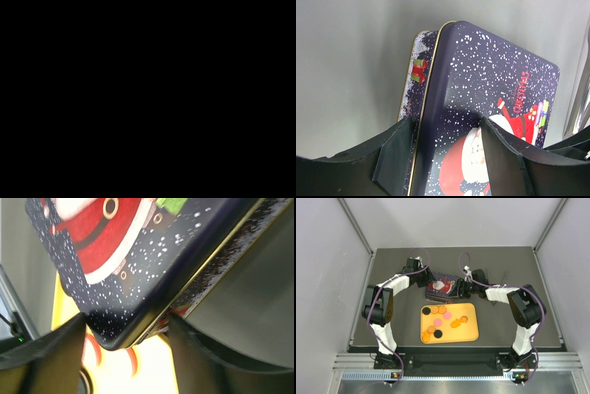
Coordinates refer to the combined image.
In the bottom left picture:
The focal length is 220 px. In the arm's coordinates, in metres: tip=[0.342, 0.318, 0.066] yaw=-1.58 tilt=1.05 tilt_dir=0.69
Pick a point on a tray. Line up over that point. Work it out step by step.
Tray: at (147, 376)
Spot straight below the gripper: (127, 317)
Gap right in the image: about -0.030 m, ignoring height (the point only appears right of the landing spot because of the viewpoint)
Gap up in the image: about -0.076 m
Image right, in the arm's axes = (cos(yaw), sin(yaw)) = (cos(-1.58), sin(-1.58)) = (-0.009, -1.000)
Image up, in the arm's axes = (-sin(yaw), cos(yaw)) = (1.000, -0.009)
Move = gap right * image right + gap up * image up = -0.030 * (-0.009, -1.000) + (-0.076) * (1.000, -0.009) = (-0.076, 0.031) m
New position = tip + move = (0.342, 0.318) + (-0.076, 0.031) = (0.266, 0.349) m
Distance to move = sqrt((-0.076)^2 + 0.031^2) = 0.082 m
Lined up before moving (within 0.02 m)? 0.082 >= 0.02, so no
